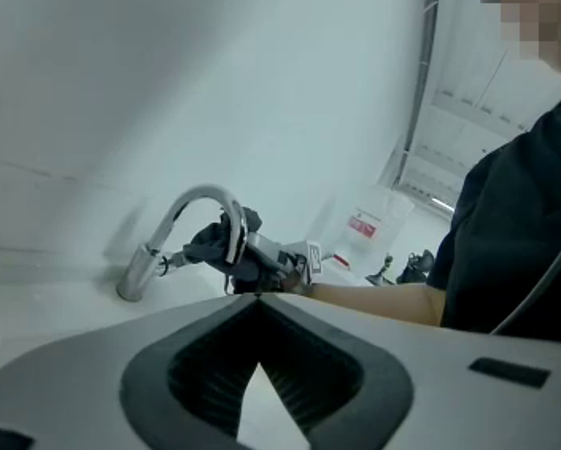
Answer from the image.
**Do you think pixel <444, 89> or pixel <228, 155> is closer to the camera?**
pixel <228, 155>

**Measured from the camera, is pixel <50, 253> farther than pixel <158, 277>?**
no

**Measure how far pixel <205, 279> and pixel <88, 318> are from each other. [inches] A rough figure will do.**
12 in

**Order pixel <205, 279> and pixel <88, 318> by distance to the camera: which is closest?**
pixel <88, 318>

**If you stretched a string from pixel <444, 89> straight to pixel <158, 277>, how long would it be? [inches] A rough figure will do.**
127 in

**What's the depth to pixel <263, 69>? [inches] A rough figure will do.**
17 in

